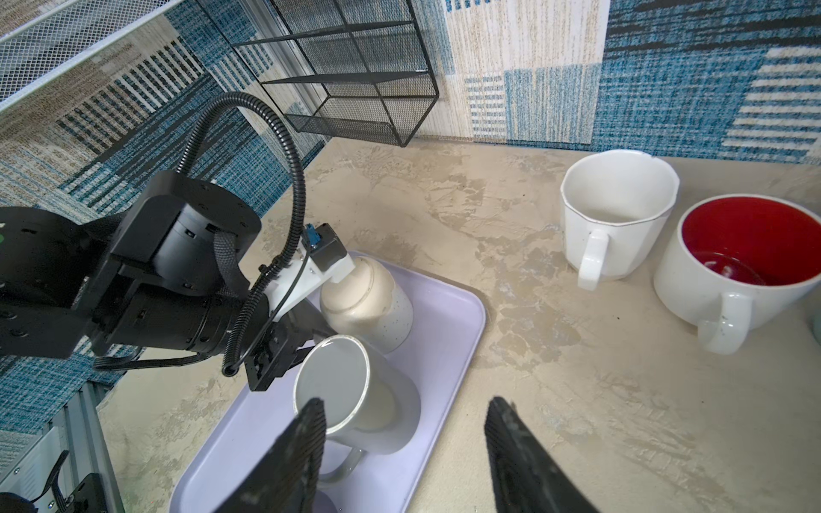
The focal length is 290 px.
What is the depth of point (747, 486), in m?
0.206
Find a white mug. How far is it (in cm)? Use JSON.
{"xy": [620, 186], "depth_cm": 28.3}
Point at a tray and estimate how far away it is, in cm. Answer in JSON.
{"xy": [431, 357], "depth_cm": 33.7}
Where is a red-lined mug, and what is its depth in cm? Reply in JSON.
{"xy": [739, 264], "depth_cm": 27.1}
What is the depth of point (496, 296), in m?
0.352
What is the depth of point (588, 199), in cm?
29.5
